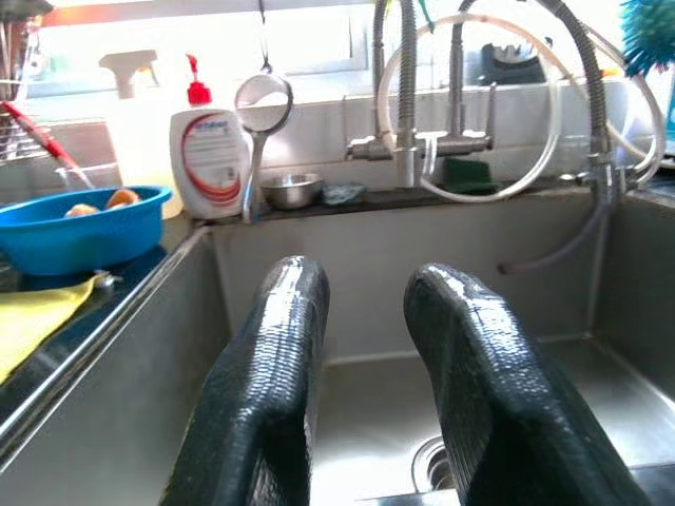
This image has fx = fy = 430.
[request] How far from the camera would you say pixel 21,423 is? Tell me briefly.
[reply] Roughly 0.194 meters from the viewpoint.
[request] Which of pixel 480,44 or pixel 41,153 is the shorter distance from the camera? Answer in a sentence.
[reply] Pixel 41,153 is the nearer one.
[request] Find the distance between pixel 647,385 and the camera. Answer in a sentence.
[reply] Its depth is about 0.504 meters.
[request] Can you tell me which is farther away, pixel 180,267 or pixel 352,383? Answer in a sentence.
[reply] Pixel 352,383 is the farther one.
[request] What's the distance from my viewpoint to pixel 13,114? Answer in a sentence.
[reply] It's roughly 0.453 meters from the lens.
